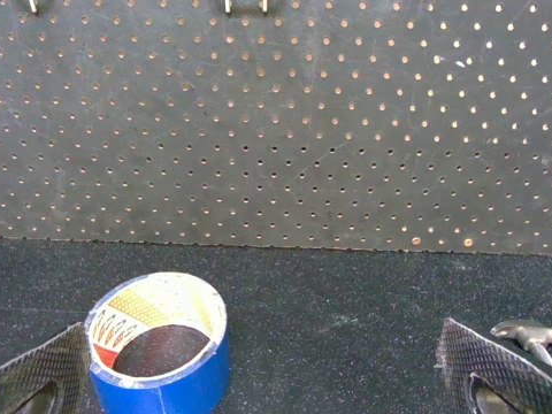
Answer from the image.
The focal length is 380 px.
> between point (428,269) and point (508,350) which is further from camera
Point (428,269).
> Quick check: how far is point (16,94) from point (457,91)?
Approximately 37.5 cm.
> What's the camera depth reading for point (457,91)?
Approximately 31.0 cm.
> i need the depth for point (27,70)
Approximately 31.3 cm.
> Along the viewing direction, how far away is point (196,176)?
Approximately 35.0 cm.
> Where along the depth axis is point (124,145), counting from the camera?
Approximately 33.9 cm.
